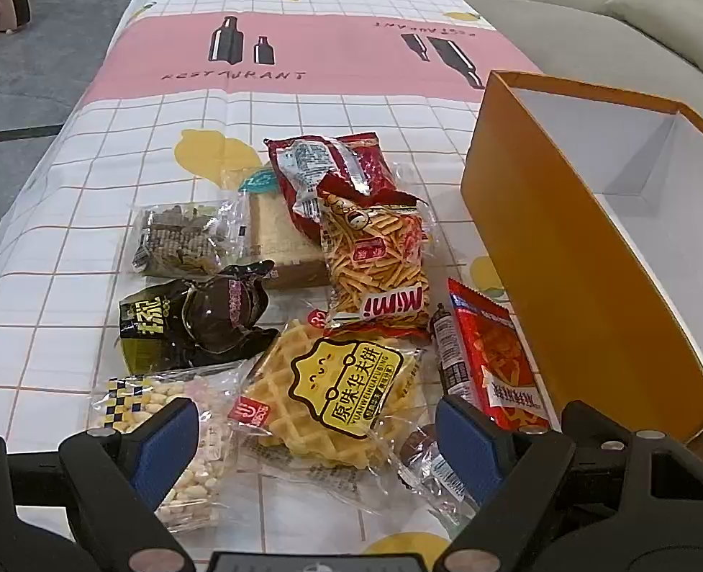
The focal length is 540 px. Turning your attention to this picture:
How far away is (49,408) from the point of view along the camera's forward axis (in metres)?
0.26

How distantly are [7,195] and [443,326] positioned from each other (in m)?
1.07

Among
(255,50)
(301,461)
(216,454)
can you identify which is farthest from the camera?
(255,50)

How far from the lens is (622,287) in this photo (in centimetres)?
24.3

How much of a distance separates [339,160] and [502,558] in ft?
1.07

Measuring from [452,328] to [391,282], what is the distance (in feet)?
0.16

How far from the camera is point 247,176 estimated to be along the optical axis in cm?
42.3

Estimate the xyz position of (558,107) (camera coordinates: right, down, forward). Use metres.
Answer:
(0.171, -0.145, 0.402)

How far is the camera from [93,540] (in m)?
0.06

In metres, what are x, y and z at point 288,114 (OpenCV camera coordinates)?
(-0.061, -0.170, 0.511)

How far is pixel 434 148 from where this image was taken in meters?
0.49

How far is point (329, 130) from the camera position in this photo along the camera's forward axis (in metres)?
0.50

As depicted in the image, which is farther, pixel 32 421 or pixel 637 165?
pixel 637 165

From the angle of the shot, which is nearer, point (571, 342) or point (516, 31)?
point (571, 342)

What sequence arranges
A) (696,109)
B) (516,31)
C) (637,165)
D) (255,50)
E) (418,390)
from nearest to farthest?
(418,390)
(637,165)
(255,50)
(696,109)
(516,31)

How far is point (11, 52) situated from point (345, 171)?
1873 millimetres

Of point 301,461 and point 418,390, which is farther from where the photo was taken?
point 418,390

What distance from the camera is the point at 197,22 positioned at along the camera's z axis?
678 millimetres

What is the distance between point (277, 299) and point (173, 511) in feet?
0.50

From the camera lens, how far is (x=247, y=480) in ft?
0.83

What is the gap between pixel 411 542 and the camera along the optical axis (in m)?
0.24

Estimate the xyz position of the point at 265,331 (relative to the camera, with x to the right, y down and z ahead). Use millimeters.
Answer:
(-49, 26, 302)

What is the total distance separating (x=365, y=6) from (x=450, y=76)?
0.29 m
